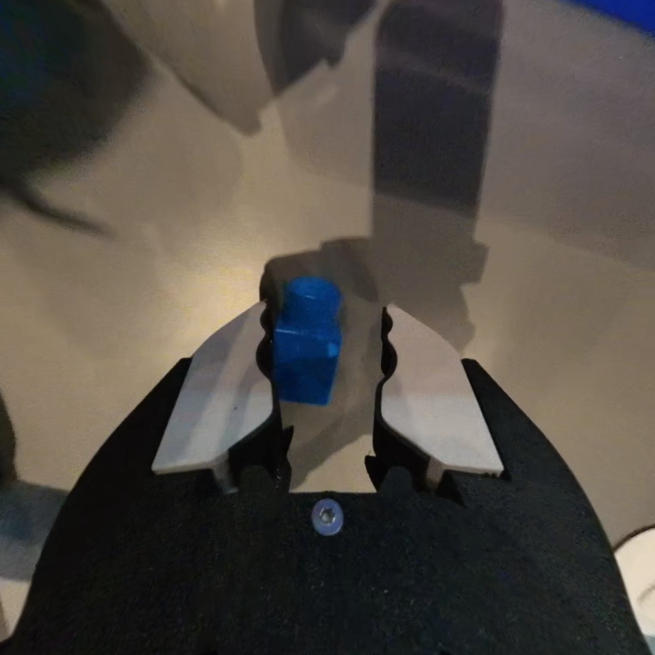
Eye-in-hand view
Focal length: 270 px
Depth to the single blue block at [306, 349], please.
0.124 m.
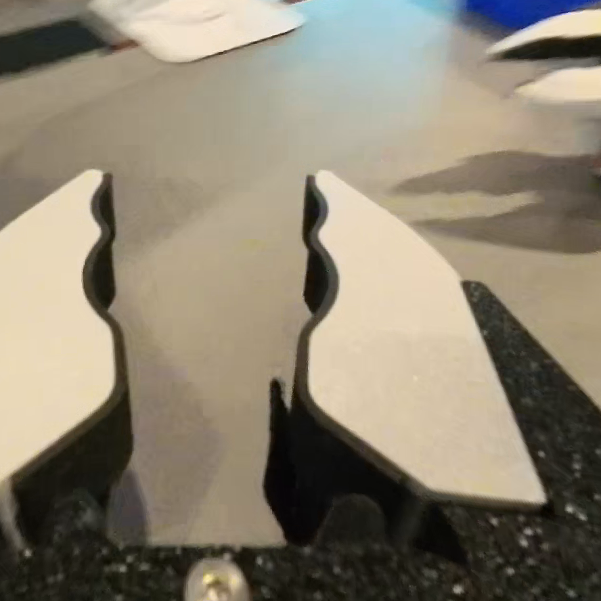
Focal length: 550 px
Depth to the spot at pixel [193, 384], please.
0.277 m.
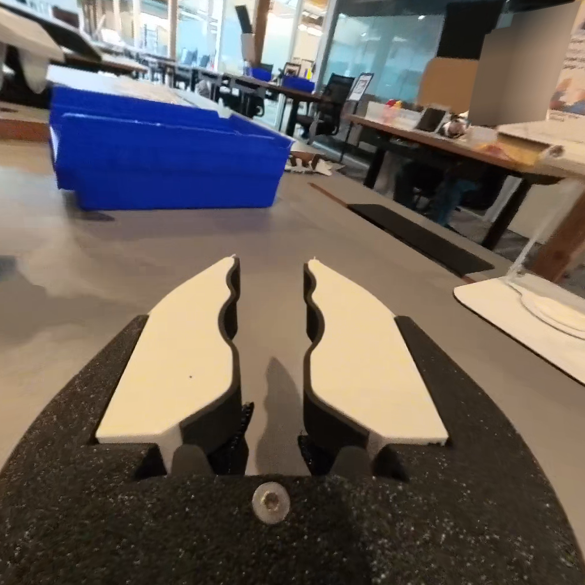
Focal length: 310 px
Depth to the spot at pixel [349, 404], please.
0.069 m.
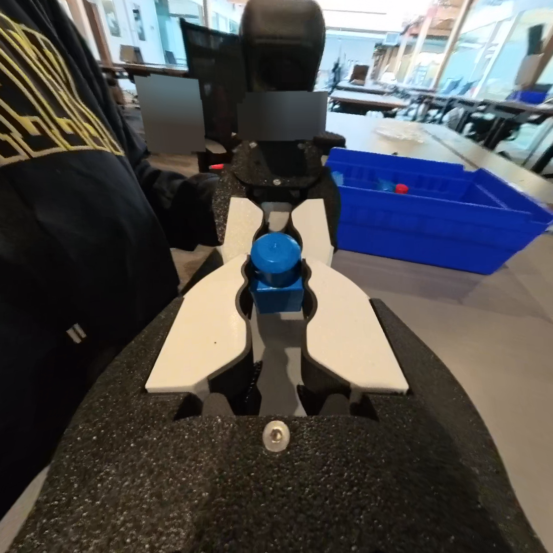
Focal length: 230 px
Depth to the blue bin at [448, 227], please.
0.309 m.
